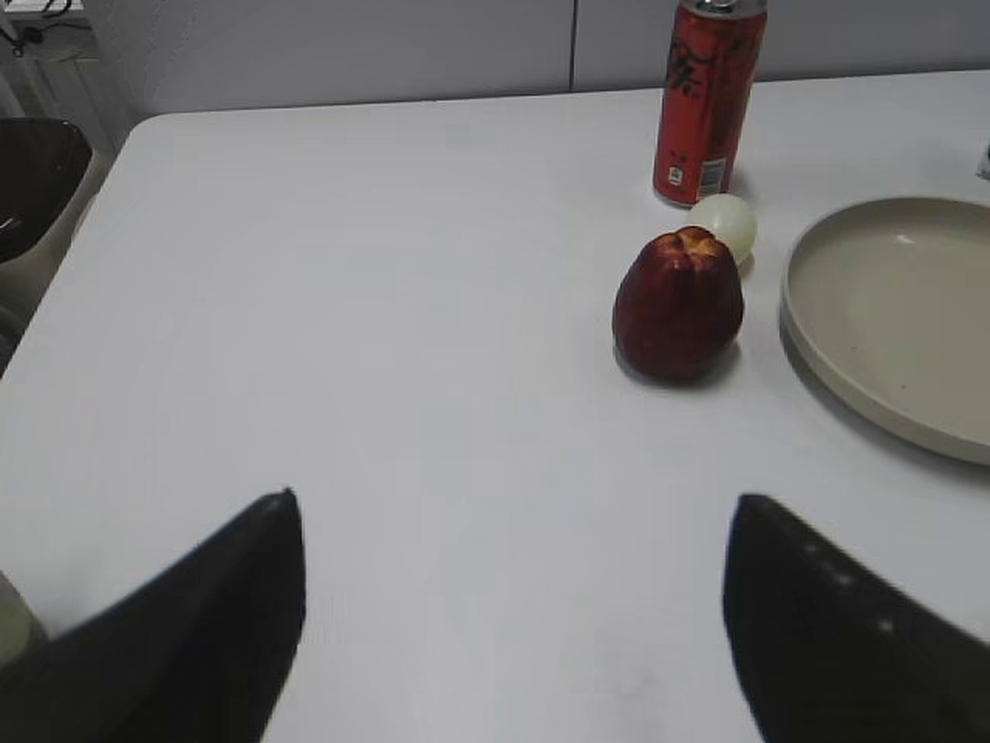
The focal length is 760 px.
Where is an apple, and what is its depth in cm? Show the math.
Pixel: (679, 304)
Edges: (636, 372), (722, 243)
Apparent size = √((722 - 636)² + (372 - 243)²) = 155 px
True size ≈ 9.0 cm
Depth = focal length · true size / apparent size = 760 · 9.0 / 155 = 44.1 cm
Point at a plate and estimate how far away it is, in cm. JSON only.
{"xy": [867, 358], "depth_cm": 45.8}
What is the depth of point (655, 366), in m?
0.45
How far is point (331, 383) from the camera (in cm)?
45.8
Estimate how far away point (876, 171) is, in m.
0.61
